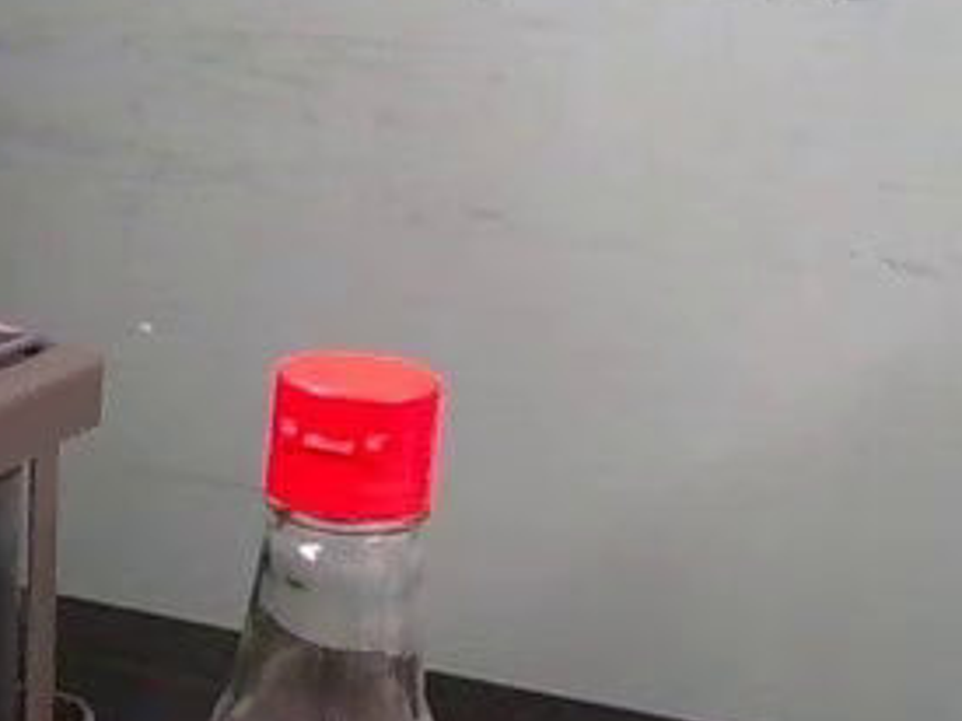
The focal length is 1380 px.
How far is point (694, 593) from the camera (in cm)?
82.3
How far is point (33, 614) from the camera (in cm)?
26.6
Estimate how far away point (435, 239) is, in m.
0.791
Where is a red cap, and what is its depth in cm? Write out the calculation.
Location: (358, 414)
Endpoints: (346, 524), (360, 356)
Apparent span = √((360 - 346)² + (524 - 356)²) = 169 px
Real span ≈ 2.9 cm
Distance from the camera = focal length · real span / apparent span = 1380 · 2.9 / 169 = 23.7 cm
